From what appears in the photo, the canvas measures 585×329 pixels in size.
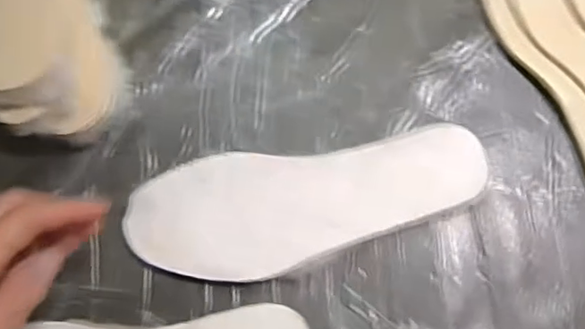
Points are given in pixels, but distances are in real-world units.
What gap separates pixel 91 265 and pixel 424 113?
0.884 feet

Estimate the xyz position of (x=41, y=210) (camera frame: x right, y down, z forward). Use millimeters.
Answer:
(-131, 25, 311)

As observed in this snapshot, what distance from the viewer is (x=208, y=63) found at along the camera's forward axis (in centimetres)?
46.1

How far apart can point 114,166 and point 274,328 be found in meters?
0.170

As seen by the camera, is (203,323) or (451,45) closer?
(203,323)

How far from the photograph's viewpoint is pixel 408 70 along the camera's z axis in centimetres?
45.2

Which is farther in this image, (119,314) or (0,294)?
(119,314)

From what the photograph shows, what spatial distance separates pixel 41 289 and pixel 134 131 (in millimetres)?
169

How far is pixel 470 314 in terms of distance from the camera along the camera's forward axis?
16.16 inches

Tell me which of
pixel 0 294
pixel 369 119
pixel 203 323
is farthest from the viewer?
pixel 369 119

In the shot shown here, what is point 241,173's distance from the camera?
423 mm

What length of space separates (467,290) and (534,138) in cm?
12.3

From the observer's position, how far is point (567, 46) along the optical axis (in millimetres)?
439

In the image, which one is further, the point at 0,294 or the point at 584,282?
the point at 584,282

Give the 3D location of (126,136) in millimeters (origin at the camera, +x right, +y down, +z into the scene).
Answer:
(-125, -20, 453)

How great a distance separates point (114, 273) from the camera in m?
0.433

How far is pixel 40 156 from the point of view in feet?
1.475

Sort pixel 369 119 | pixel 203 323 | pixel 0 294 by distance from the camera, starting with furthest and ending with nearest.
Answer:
1. pixel 369 119
2. pixel 203 323
3. pixel 0 294

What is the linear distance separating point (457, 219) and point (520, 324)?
0.277 feet

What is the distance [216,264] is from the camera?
0.416m

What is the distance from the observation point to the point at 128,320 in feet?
1.382

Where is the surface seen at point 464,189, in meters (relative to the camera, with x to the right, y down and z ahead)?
(0.121, 0.019, 0.416)

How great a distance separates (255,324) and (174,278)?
2.83 inches
